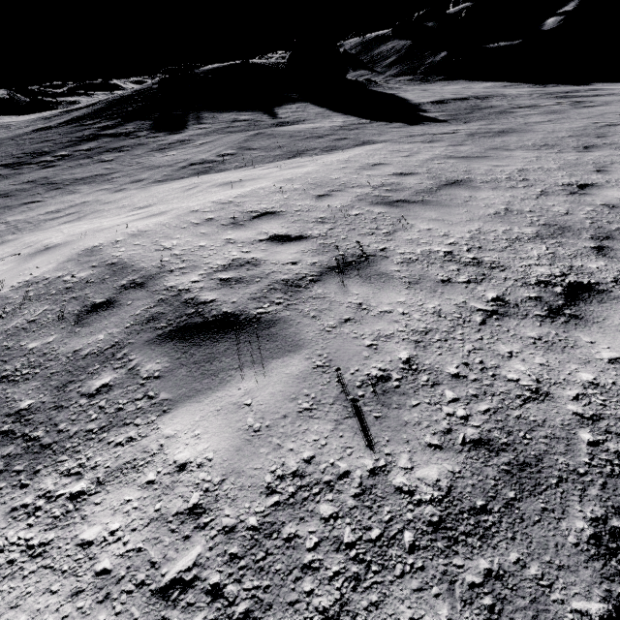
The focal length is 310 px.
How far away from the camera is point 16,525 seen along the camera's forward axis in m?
1.69

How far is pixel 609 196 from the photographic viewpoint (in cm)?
520

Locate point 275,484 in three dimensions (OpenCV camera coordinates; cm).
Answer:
(-18, 93, 166)

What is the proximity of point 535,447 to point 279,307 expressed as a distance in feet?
6.84

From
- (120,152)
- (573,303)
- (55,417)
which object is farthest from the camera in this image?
(120,152)

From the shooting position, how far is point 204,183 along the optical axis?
8188 mm

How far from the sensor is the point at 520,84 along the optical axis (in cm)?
4109

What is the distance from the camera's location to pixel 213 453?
1.80 metres

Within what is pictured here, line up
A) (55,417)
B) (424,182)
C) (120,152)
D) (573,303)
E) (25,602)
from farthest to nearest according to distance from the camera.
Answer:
(120,152) > (424,182) > (573,303) > (55,417) > (25,602)

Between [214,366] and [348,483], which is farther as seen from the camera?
[214,366]

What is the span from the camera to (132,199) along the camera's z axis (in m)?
8.66

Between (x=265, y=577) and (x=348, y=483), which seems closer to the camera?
(x=265, y=577)

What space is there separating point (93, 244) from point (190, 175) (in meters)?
7.35

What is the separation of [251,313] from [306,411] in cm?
115

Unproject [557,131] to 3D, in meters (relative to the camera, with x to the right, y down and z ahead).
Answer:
(8.05, -5.82, 10.09)

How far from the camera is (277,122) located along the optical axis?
16.7 metres

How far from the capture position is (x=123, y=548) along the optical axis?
1.46 metres

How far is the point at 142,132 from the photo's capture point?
18219 mm

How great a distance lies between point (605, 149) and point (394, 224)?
25.5 feet

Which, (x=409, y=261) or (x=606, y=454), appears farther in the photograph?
(x=409, y=261)

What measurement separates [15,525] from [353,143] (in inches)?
476

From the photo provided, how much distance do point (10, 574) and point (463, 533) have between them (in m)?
2.16

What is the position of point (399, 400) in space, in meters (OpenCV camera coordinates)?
(0.59, 0.59, 2.03)
